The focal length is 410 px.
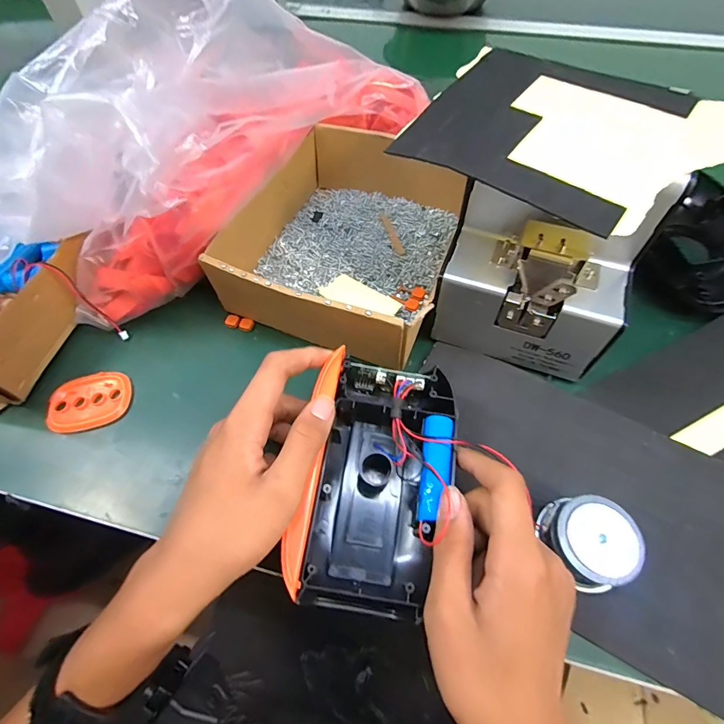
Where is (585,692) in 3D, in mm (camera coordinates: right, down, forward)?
(446, 660, 816)

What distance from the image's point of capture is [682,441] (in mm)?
305

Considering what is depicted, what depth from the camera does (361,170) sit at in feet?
1.450

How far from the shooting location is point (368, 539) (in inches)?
10.28

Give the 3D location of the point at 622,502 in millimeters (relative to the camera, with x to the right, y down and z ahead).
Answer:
(180, 97, 283)

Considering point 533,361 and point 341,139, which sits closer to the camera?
point 533,361

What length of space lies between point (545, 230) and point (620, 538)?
0.647 ft

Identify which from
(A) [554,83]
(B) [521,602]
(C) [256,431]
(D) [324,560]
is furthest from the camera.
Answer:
(A) [554,83]

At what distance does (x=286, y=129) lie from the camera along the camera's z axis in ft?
1.173

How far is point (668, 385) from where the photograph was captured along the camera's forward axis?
1.094ft

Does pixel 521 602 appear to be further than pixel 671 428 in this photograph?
No

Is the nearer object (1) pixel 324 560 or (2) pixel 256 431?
(2) pixel 256 431

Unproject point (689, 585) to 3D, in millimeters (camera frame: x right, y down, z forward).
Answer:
(204, 139, 253)

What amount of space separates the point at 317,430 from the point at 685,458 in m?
0.269

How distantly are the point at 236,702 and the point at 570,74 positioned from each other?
58.1cm

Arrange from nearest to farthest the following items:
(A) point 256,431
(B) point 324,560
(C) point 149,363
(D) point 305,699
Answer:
(A) point 256,431
(B) point 324,560
(D) point 305,699
(C) point 149,363

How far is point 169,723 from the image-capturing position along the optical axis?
1.179 ft

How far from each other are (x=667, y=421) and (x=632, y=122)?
21.5cm

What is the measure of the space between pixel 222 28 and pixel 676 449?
45.1 cm

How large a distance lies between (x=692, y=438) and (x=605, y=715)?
2.742ft

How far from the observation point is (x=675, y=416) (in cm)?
31.7

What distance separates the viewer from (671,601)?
0.251 metres

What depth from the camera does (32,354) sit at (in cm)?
33.4
